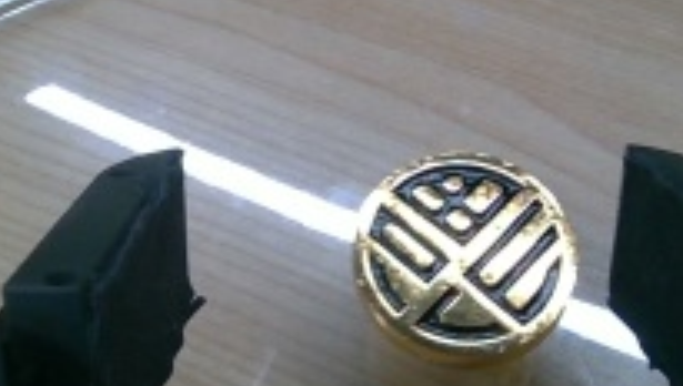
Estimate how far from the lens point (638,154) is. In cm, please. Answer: 9.4 cm
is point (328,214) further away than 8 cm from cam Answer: yes
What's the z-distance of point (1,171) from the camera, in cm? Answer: 15.7 cm
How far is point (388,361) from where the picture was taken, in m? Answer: 0.131 m
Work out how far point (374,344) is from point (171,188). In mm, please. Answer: 58 mm
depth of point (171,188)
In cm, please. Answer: 8.9 cm
